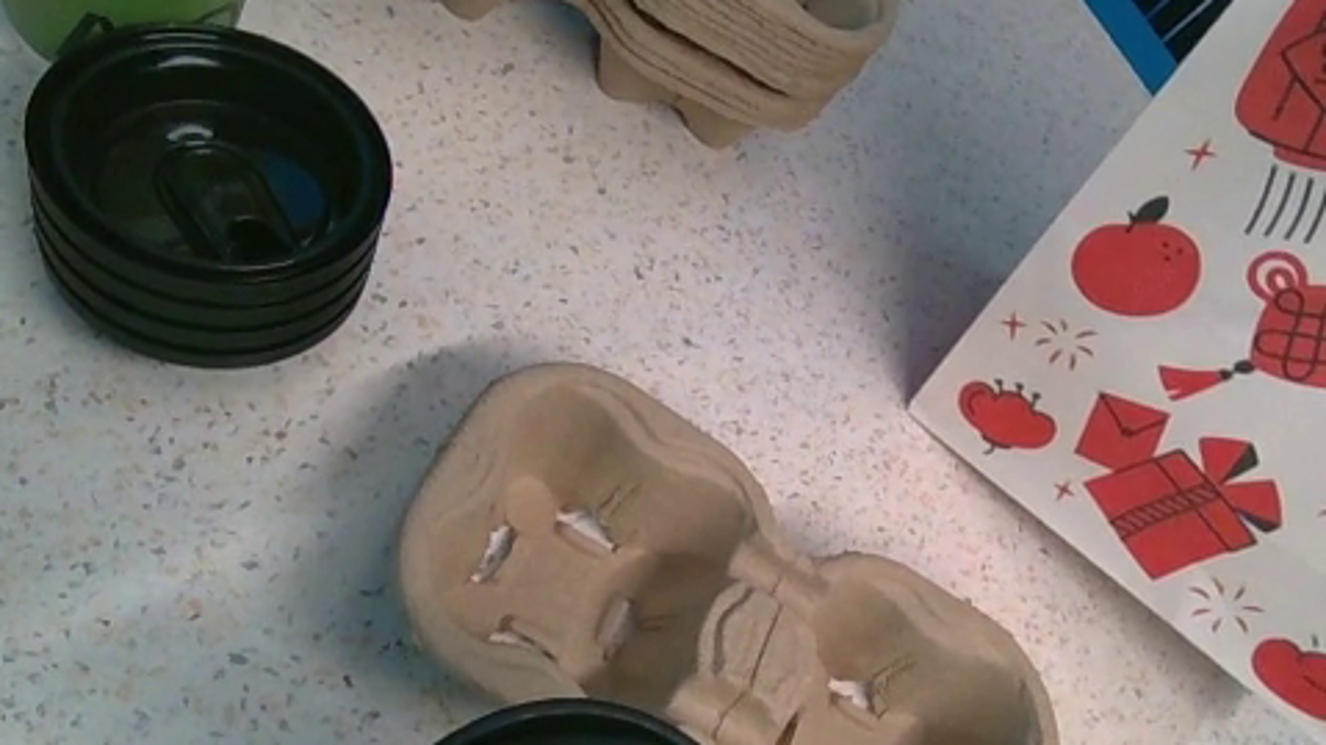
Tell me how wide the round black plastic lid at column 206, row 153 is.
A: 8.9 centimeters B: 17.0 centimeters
A
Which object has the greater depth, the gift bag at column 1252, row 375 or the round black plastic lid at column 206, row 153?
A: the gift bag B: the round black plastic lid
A
